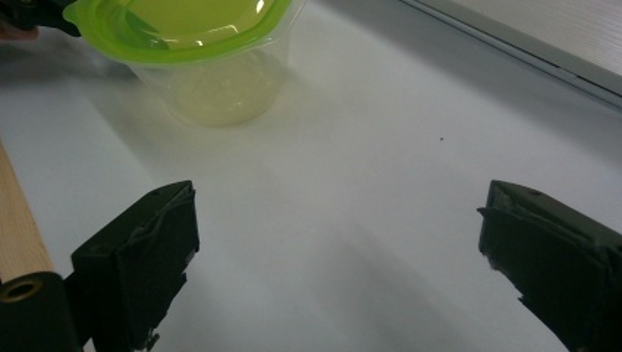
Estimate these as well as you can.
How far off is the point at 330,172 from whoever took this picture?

6.5 inches

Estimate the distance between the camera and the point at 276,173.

6.6 inches

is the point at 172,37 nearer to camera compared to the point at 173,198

No

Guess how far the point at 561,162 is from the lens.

6.3 inches

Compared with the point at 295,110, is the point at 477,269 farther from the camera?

No

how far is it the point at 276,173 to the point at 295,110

1.7 inches

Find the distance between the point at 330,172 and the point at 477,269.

3.2 inches

